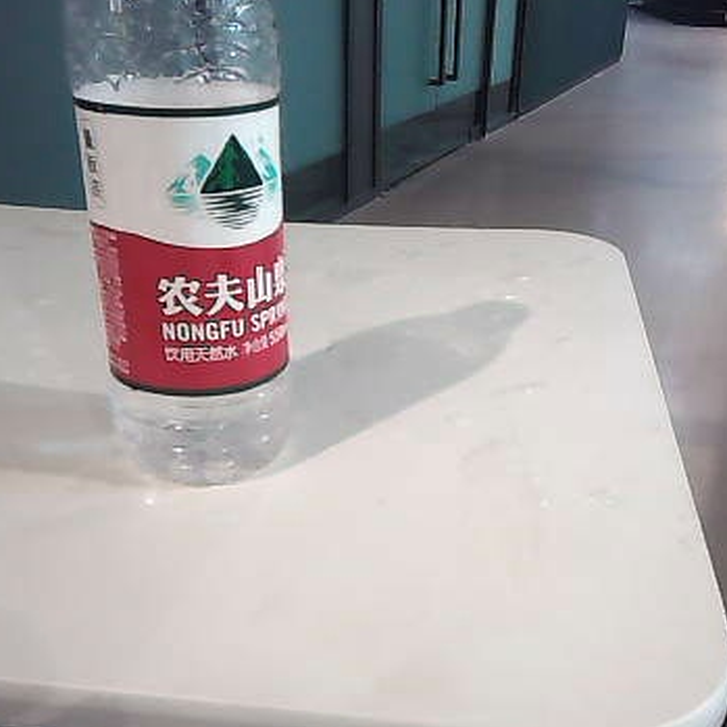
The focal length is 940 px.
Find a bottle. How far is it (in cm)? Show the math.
Location: (167, 9)
Endpoints: (88, 199), (279, 192)
Span in the image = √((279 − 88)² + (199 − 192)²) = 191 px
Actual span ≈ 5.7 cm
Depth = focal length × actual span ÷ span in the image = 940 × 5.7 ÷ 191 = 28.1 cm
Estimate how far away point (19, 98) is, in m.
1.95
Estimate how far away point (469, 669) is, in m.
0.25
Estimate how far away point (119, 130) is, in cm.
27.3
